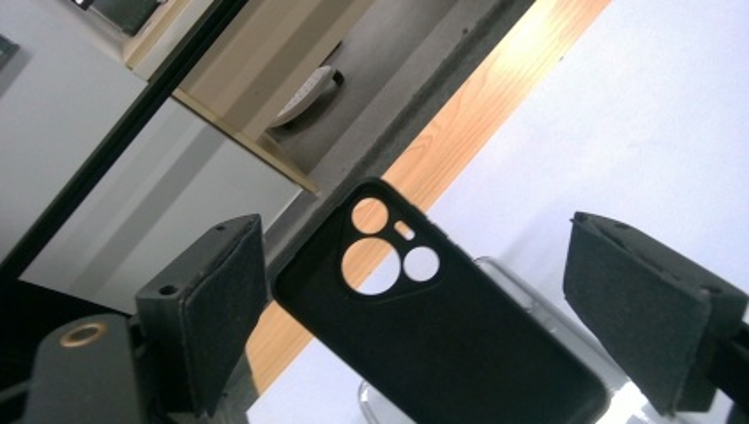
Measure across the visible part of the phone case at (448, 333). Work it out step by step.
Real size ~ 7.8 cm
Endpoints: (390, 398), (493, 283)
Size in pixels = sqrt((493 - 390)**2 + (398 - 283)**2) = 154 px
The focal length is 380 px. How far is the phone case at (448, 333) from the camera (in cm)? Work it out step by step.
Depth = focal length * real size / size in pixels = 380 * 7.8 / 154 = 19.2 cm
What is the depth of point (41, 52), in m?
0.900
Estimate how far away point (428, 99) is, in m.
1.379
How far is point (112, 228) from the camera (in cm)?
117.5
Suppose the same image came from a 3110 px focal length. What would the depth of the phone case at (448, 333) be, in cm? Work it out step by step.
Depth = focal length * real size / size in pixels = 3110 * 7.8 / 154 = 157.5 cm
